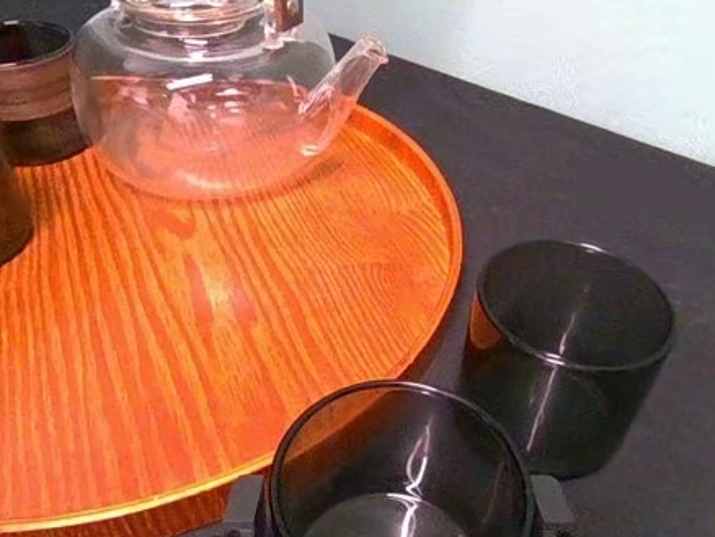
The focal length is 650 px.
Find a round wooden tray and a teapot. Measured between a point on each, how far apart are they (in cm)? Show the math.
Round wooden tray: pixel (69, 402), depth ≈ 24.1 cm
Teapot: pixel (211, 92), depth ≈ 30.6 cm
Offset in the image plane ≈ 14.3 cm
Depth offset = 30.6 - 24.1 = 6.5 cm
Total distance = √(offset in the image plane² + depth offset²) = √(14.3² + 6.5²) = 15.7 cm
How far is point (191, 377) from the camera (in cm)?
25.2
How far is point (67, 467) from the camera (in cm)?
21.9
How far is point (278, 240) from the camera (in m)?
0.321
